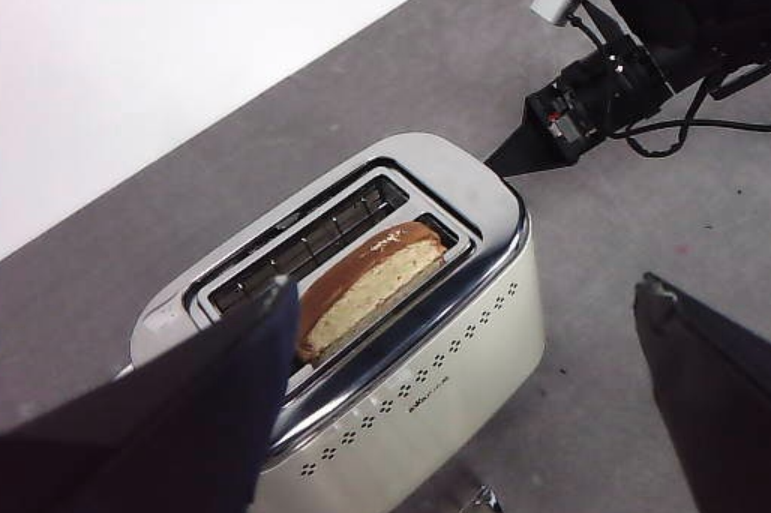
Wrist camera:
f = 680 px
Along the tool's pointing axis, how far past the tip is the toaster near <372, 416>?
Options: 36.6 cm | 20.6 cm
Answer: 20.6 cm
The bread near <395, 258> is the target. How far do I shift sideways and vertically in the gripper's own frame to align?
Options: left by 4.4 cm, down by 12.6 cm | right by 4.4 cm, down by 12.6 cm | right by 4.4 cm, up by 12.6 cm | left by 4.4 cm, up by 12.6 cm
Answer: left by 4.4 cm, down by 12.6 cm
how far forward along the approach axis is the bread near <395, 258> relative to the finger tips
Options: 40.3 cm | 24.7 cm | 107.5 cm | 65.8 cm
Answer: 24.7 cm
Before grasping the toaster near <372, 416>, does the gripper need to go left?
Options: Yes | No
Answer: Yes
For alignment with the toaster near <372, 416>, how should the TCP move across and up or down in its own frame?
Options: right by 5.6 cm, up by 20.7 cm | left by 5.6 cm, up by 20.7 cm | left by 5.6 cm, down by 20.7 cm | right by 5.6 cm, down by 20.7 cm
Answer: left by 5.6 cm, down by 20.7 cm
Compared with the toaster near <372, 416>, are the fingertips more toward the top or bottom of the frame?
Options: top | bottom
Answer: top
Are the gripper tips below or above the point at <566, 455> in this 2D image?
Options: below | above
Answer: above
